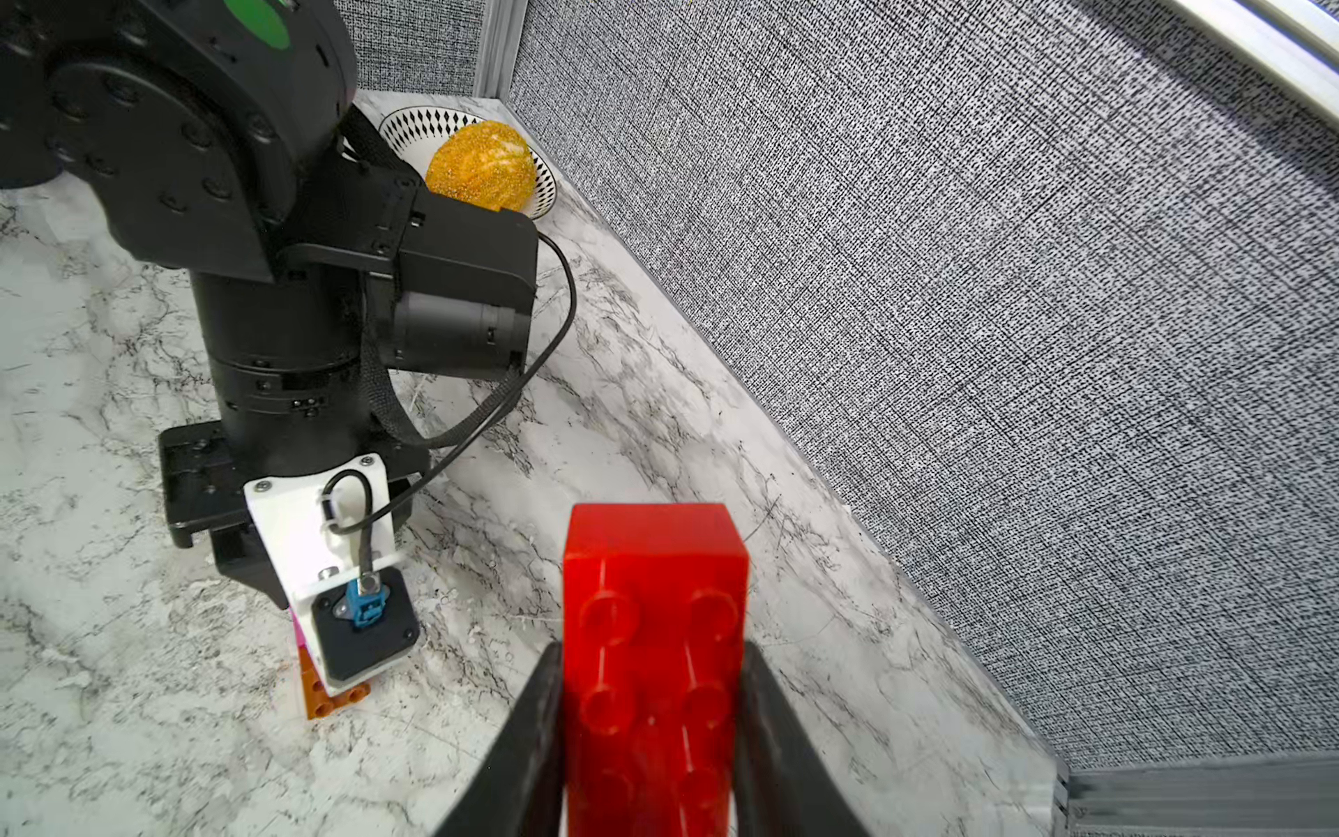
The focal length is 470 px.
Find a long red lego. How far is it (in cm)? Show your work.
Position in the image: (653, 562)
Edges: (564, 670), (739, 670)
Size in the image = 739 - 564 = 175 px
Real size ≈ 3.0 cm
Distance = focal length * real size / size in the image = 470 * 3.0 / 175 = 8.1 cm
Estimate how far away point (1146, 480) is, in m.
0.42
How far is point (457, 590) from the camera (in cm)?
35.0
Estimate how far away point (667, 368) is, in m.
0.59
